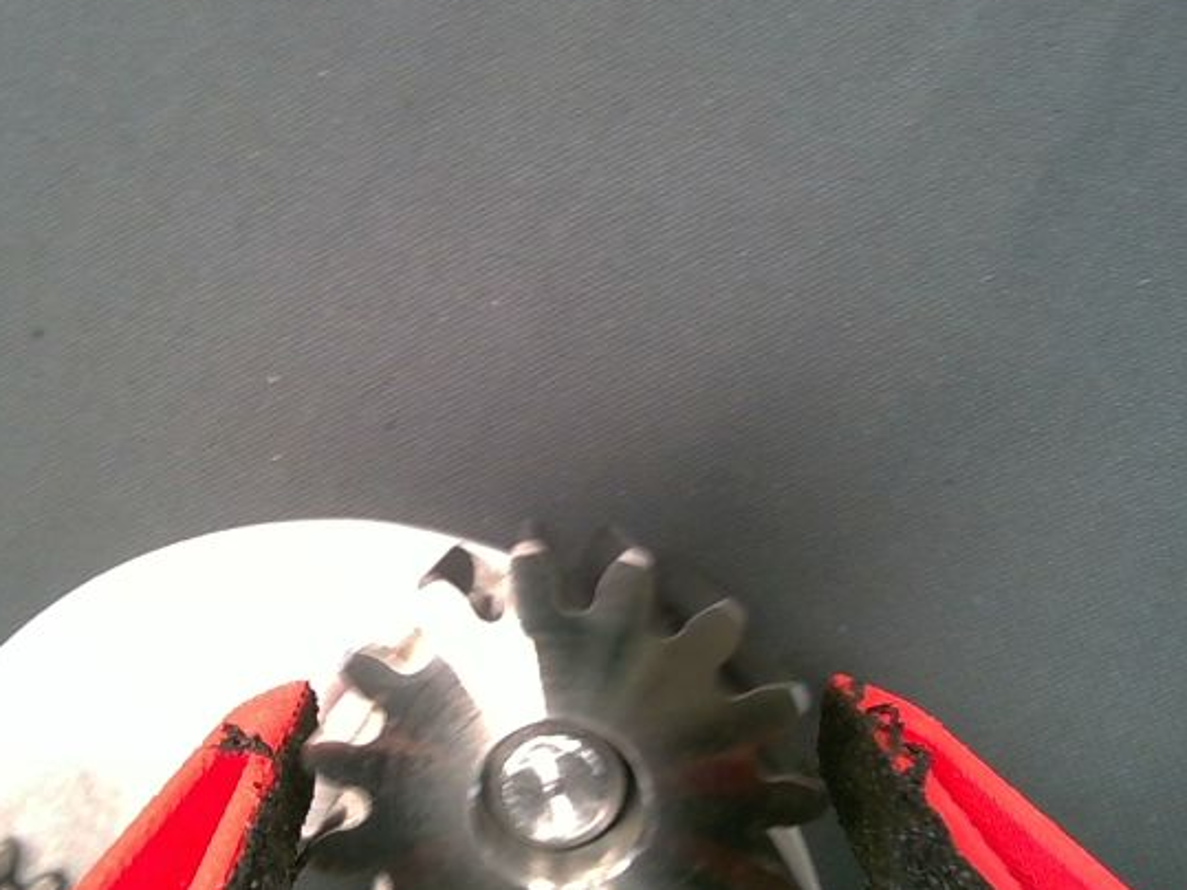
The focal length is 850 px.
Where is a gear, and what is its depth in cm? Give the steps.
Pixel: (560, 836)
Endpoints: (340, 784), (767, 774)
Apparent span = √((767 − 340)² + (784 − 774)²) = 427 px
Physical span ≈ 4.2 cm
Distance from the camera = focal length × physical span / apparent span = 850 × 4.2 / 427 = 8.4 cm
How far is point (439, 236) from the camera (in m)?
0.12
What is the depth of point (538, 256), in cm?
11.8
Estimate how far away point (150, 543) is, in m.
0.12
